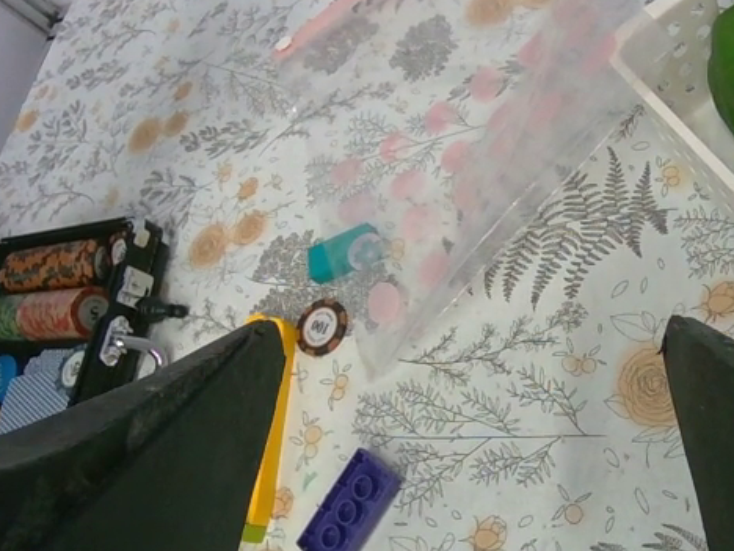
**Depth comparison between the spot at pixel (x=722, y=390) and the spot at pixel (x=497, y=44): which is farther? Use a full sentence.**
Depth comparison of the spot at pixel (x=722, y=390) and the spot at pixel (x=497, y=44): the farther is the spot at pixel (x=497, y=44).

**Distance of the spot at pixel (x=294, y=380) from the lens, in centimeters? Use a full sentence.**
By my estimate, the spot at pixel (x=294, y=380) is 46 centimetres from the camera.

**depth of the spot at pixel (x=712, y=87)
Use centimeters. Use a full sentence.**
The spot at pixel (x=712, y=87) is at a depth of 33 centimetres.

